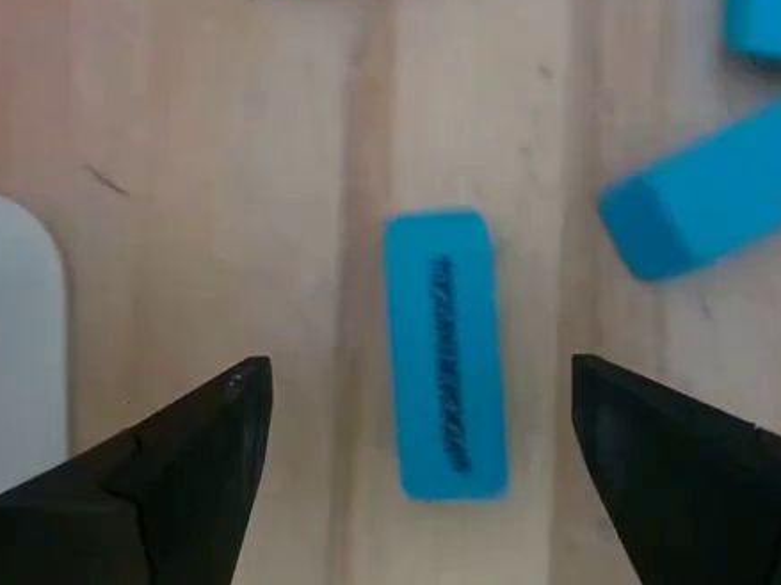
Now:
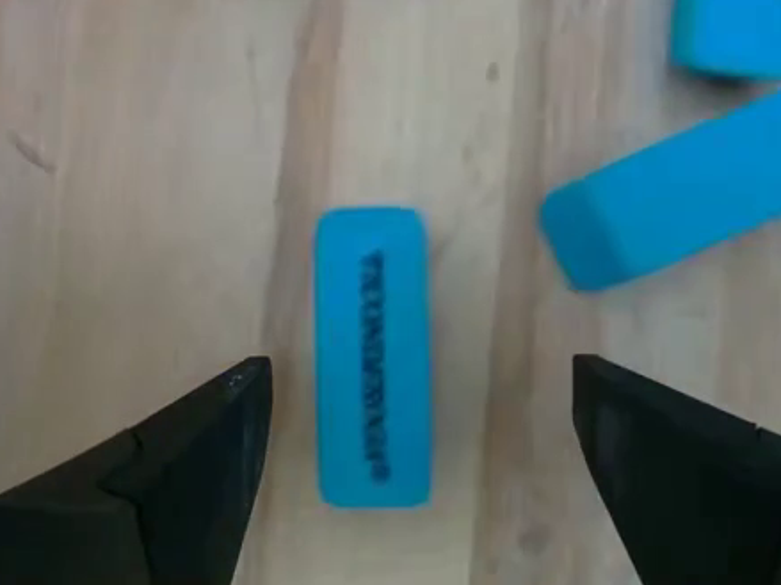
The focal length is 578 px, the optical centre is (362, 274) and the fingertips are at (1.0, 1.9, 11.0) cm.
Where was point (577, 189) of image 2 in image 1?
[635, 182]
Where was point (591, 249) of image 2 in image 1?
[652, 241]
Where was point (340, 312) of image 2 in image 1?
[412, 312]
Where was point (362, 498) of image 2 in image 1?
[440, 491]
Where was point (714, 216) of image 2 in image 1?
[778, 203]
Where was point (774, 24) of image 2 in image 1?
out of view
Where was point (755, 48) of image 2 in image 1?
out of view
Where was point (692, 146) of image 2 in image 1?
[751, 134]
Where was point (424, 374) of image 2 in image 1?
[497, 373]
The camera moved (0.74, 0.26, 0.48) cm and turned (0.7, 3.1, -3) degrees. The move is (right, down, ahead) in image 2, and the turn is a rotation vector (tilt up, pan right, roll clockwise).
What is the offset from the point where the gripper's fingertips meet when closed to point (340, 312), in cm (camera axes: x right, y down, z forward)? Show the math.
In image 1: (412, 312)
Lens distortion: small
With the camera's turn undone = (412, 312) rotated by (-0.7, -3.1, 3) degrees = (378, 321)
Disparity in x = 378 - 340 = 38 px
Pixels from centre = 378 - 362 = 16 px
Depth = (focal length * move right - pixels from centre * move ahead) / disparity = (578 * 0.74 - 16 * 0.48) / 38 = (427.72 - 7.68) / 38 = 420.04 / 38 = 11.1 cm
Right of the camera = (x - centre x) * depth / focal length = (340 - 362) * 11.1 / 578 = -0.4 cm
Down from the camera = (y - centre y) * depth / focal length = (312 - 274) * 11.1 / 578 = 0.7 cm
From the fingertips = (right, down, depth) - fingertips = (-0.4, 0.7, 11.1) - (1.0, 1.9, 11.0) = (-1.4, -1.2, 0.1) cm
Between the fingers? maybe
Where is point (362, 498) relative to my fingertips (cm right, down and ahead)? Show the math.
In image 1: (440, 491)
Lens distortion: small
With the camera's turn undone = (440, 491) rotated by (-0.7, -3.1, 3) degrees = (397, 501)
Disparity in x = 397 - 362 = 35 px
Pixels from centre = 397 - 362 = 35 px
Depth = (focal length * move right - pixels from centre * move ahead) / disparity = (578 * 0.74 - 35 * 0.48) / 35 = (427.72 - 16.8) / 35 = 410.92 / 35 = 11.7 cm
Right of the camera = (x - centre x) * depth / focal length = (362 - 362) * 11.7 / 578 = 0.0 cm
Down from the camera = (y - centre y) * depth / focal length = (498 - 274) * 11.7 / 578 = 4.5 cm
From the fingertips = (right, down, depth) - fingertips = (0.0, 4.5, 11.7) - (1.0, 1.9, 11.0) = (-1.0, 2.6, 0.7) cm
Between the fingers? no
